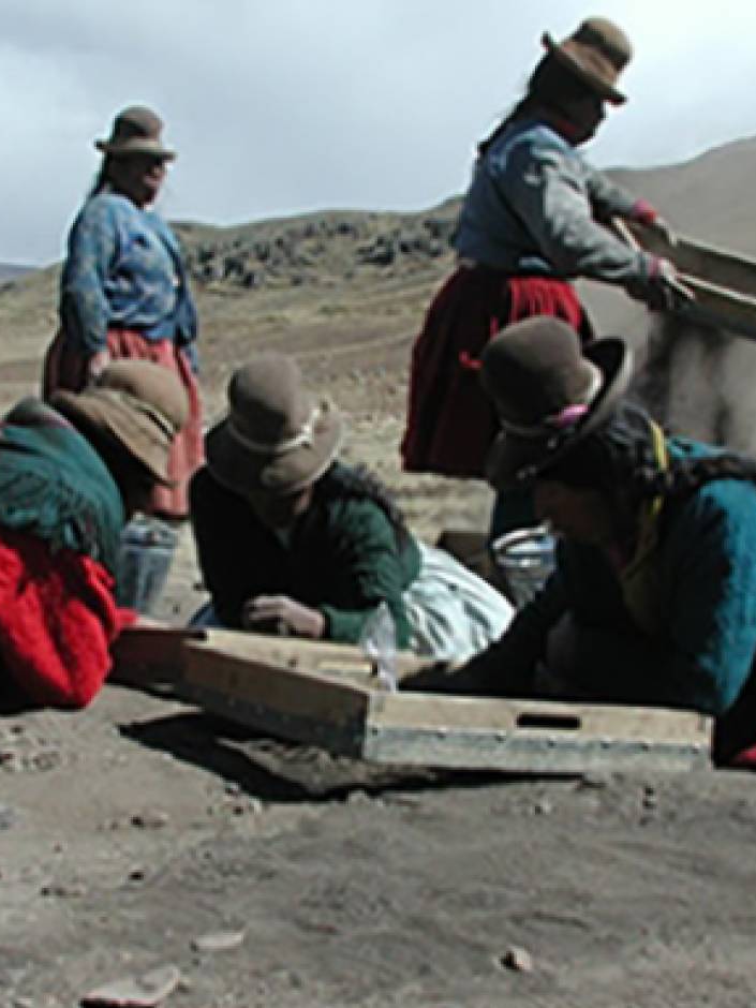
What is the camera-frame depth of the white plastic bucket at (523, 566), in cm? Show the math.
Edge pixels: (522, 528), (522, 607)
Physical size across the line of sight ≈ 23.0 cm
Apparent size = 607 − 528 = 79 px
Focal length ≈ 2110 px
Distance from the camera = focal length × physical size ÷ apparent size = 2110 × 23.0 ÷ 79 = 614.3 cm
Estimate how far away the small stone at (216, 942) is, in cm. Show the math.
Edge pixels: (192, 945), (245, 937)
Physical size across the line of sight ≈ 8.5 cm
Apparent size = √((245 − 192)² + (945 − 937)²) = 54 px
Distance from the camera = focal length × physical size ÷ apparent size = 2110 × 8.5 ÷ 54 = 332.1 cm
